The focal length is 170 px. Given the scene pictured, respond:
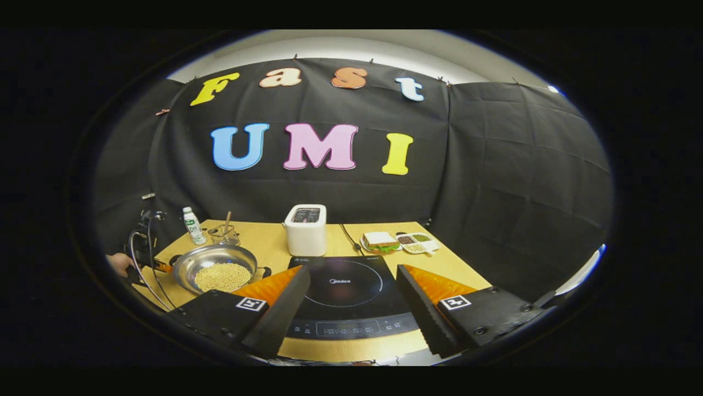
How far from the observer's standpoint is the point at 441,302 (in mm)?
68

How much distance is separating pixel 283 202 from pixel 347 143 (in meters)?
0.475

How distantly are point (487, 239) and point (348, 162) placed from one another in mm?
937

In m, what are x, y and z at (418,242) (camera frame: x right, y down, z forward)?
(0.269, 0.144, 0.622)

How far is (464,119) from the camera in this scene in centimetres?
68.1

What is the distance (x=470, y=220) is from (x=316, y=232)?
2.889 ft

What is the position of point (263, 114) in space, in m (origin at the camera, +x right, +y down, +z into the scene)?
(-0.470, -0.585, 0.621)

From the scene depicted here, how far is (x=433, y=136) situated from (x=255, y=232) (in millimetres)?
1164

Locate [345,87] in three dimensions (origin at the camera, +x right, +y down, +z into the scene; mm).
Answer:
(-36, -755, 635)

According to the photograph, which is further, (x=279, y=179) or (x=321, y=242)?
(x=279, y=179)

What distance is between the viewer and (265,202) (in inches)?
31.97

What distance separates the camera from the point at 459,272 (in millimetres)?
428

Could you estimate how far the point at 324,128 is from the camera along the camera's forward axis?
72.0cm

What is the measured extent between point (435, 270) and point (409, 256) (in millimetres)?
118

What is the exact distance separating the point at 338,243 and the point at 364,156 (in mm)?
504

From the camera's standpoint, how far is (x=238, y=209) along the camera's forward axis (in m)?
0.790

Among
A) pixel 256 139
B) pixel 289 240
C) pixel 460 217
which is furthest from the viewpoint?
pixel 460 217

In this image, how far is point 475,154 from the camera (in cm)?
70.8

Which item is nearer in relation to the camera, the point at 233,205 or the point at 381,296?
the point at 381,296

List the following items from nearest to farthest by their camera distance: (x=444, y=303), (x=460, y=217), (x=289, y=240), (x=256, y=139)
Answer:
(x=444, y=303) < (x=289, y=240) < (x=256, y=139) < (x=460, y=217)

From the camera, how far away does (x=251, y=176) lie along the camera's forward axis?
2.440ft

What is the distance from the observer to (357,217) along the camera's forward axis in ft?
3.064
